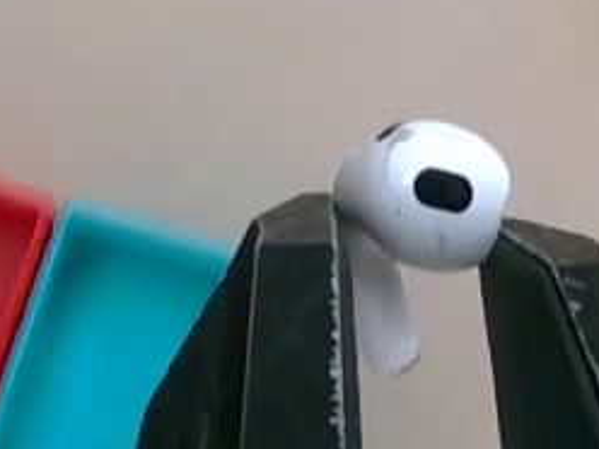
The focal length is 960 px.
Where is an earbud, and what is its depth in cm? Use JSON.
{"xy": [423, 191], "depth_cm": 9.4}
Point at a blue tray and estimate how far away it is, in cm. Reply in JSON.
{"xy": [124, 288], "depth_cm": 20.5}
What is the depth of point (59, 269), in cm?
20.0
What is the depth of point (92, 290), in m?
0.203
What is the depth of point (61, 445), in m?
0.197
